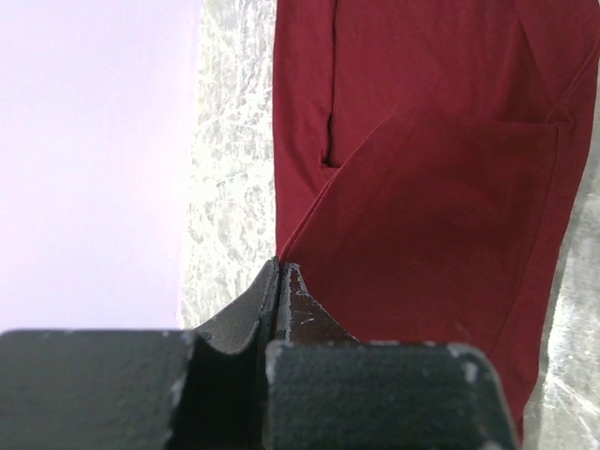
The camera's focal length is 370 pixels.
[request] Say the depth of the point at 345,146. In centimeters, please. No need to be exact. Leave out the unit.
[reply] 40
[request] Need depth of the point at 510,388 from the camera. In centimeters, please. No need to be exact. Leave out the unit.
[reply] 27
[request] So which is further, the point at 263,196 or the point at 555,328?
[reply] point at 263,196
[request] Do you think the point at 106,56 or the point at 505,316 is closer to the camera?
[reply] point at 505,316
